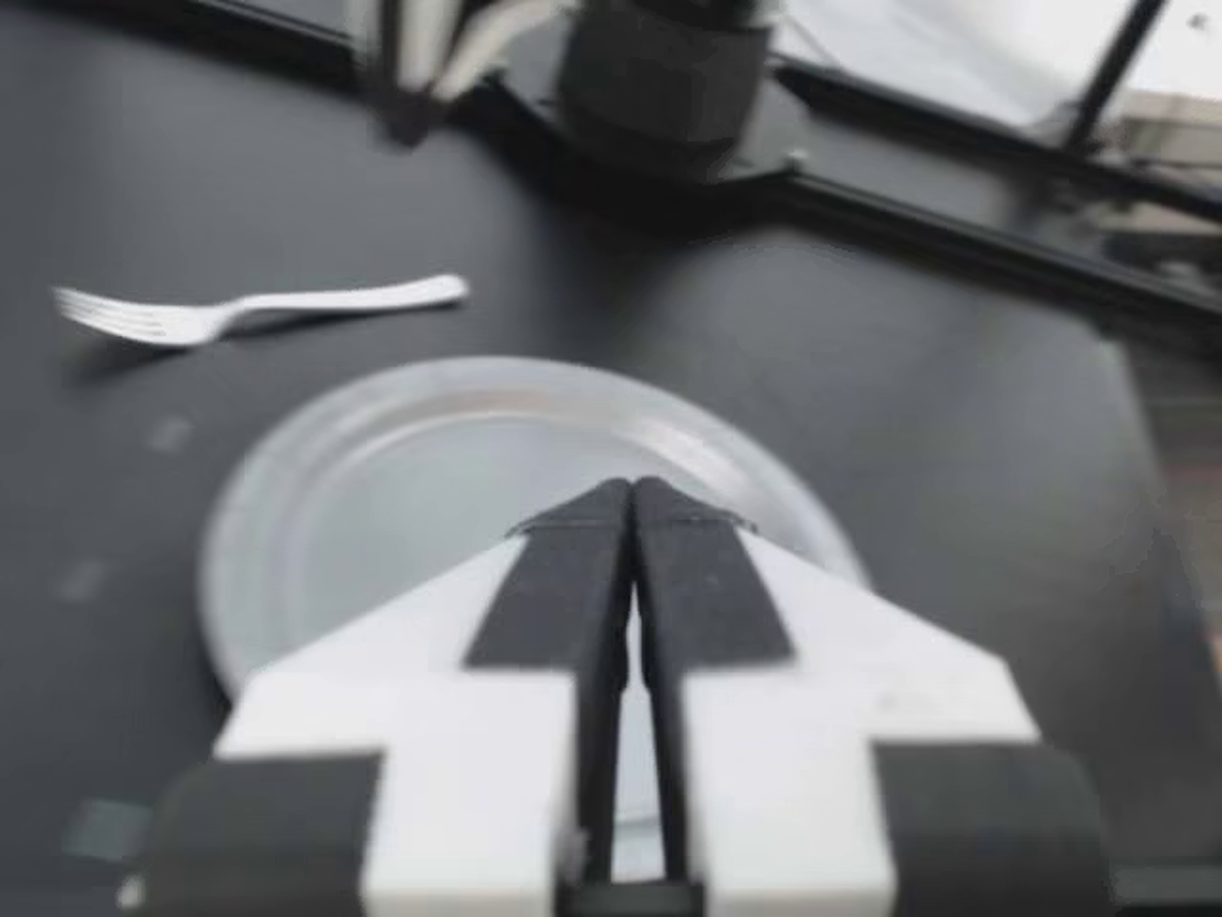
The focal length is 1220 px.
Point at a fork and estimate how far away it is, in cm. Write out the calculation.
Location: (251, 308)
Edges: (70, 319), (444, 306)
Size in the image = sqrt((444 - 70)^2 + (319 - 306)^2) = 374 px
Physical size ≈ 16.4 cm
Depth = focal length * physical size / size in the image = 1220 * 16.4 / 374 = 53.5 cm
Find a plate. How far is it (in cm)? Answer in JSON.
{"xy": [251, 554], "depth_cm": 43.8}
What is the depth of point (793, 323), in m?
0.664
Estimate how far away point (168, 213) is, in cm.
58.8
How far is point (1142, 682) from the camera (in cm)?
53.4
